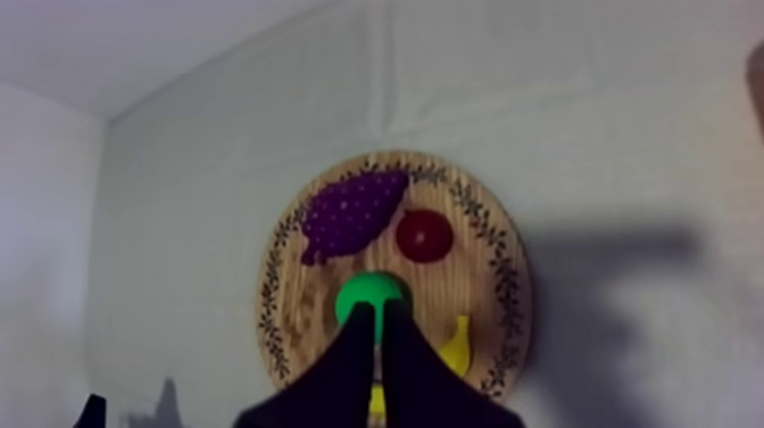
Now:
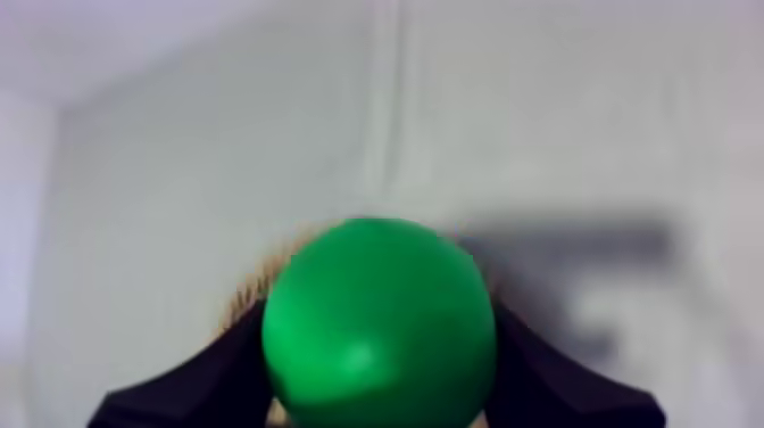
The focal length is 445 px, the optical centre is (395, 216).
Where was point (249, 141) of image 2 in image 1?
[279, 112]
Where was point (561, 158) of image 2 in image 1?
[508, 86]
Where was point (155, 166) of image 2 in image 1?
[202, 145]
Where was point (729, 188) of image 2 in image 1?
[642, 89]
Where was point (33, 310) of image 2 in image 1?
[96, 291]
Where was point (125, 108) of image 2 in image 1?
[168, 106]
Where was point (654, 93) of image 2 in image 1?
[575, 29]
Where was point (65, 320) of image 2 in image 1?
[129, 290]
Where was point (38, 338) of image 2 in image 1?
[102, 314]
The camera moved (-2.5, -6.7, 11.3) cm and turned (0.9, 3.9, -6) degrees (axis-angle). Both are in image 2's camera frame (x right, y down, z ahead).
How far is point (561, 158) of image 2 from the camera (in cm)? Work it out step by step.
In image 1: (508, 86)
Lens distortion: too large to triangulate
Depth by eye ≈ 29.9 cm
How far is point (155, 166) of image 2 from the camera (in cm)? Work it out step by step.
In image 1: (202, 145)
Lens distortion: too large to triangulate
Depth by eye ≈ 47.5 cm
